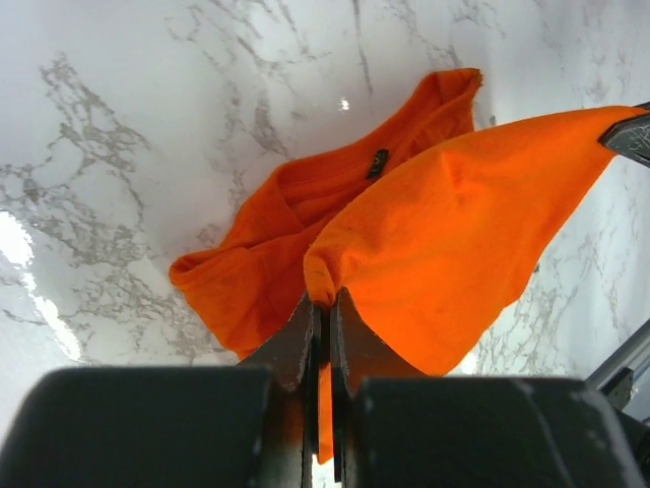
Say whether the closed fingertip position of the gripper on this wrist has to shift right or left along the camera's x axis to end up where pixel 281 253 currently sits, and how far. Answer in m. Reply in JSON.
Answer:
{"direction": "left", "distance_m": 0.025}

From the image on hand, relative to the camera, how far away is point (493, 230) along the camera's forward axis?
0.713 ft

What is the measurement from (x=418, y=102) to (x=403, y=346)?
0.155 metres

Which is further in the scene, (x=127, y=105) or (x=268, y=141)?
(x=268, y=141)

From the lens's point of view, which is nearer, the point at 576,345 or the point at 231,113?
the point at 231,113

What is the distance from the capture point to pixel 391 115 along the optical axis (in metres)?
0.255

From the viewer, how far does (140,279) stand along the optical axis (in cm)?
20.0

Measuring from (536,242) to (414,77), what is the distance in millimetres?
129

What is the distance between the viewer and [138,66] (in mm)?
177

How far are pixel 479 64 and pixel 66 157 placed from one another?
10.45 inches

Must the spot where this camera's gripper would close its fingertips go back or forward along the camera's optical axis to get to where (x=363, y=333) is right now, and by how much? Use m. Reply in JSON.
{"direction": "back", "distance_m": 0.050}

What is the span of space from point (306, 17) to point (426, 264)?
145 millimetres

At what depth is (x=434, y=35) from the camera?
10.13 inches

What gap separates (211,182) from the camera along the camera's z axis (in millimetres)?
207

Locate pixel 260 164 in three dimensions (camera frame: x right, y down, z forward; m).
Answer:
(-0.039, -0.045, 0.218)

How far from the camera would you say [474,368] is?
0.380m

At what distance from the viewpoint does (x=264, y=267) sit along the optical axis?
8.49 inches

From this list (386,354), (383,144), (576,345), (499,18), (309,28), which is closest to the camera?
(386,354)

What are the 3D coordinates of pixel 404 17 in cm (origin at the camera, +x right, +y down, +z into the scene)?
(4.5, -14.0, 24.2)

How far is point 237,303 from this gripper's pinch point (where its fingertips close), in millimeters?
82

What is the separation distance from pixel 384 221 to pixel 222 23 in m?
0.125

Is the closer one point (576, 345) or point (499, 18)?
point (499, 18)

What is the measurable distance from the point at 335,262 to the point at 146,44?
5.21 inches

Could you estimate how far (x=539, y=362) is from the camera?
1.465 feet

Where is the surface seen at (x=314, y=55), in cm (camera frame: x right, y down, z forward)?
(-0.9, -10.5, 21.8)

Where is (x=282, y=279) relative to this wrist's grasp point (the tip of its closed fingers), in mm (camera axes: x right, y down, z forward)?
(-25, 0, 73)

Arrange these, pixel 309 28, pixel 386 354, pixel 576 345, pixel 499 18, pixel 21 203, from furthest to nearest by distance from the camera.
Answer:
pixel 576 345, pixel 499 18, pixel 309 28, pixel 21 203, pixel 386 354
